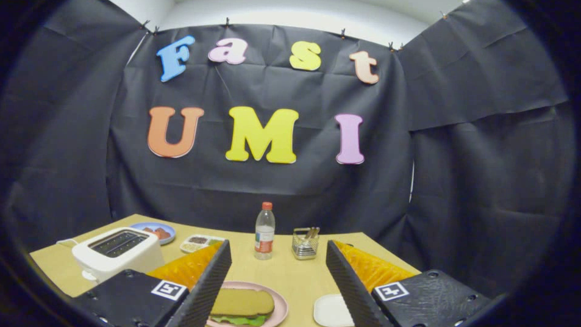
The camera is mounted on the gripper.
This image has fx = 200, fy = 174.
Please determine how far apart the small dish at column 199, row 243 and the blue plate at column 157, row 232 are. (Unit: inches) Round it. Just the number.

7

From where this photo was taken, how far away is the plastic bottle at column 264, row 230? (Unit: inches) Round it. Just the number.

22

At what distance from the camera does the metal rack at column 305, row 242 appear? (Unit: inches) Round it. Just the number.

23

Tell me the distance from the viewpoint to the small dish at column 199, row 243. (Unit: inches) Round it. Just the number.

23

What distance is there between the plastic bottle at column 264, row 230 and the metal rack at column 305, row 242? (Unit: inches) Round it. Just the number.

6

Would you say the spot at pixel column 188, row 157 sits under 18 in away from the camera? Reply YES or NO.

NO

